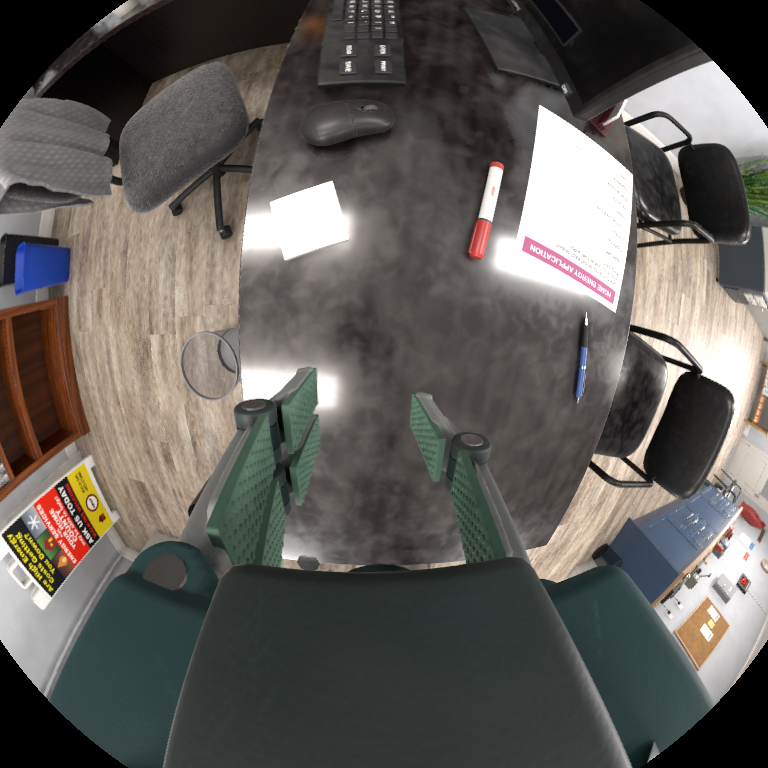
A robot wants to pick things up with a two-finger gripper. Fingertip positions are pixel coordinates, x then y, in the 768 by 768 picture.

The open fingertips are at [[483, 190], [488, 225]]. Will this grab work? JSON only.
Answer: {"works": false, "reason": "too_narrow"}

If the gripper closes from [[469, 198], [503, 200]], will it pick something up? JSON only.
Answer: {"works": true}

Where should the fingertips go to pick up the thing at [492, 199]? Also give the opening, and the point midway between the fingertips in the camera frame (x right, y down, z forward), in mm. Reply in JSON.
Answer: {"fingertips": [[471, 203], [498, 215]], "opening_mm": 38, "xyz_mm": [122, -210, 274]}

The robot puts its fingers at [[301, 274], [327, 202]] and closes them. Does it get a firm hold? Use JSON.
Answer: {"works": false, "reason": "finger_hits_object"}

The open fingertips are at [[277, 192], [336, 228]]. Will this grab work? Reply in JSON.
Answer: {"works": false, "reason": "finger_hits_object"}

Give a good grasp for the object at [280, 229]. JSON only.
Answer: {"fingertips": [[273, 234], [347, 209]]}

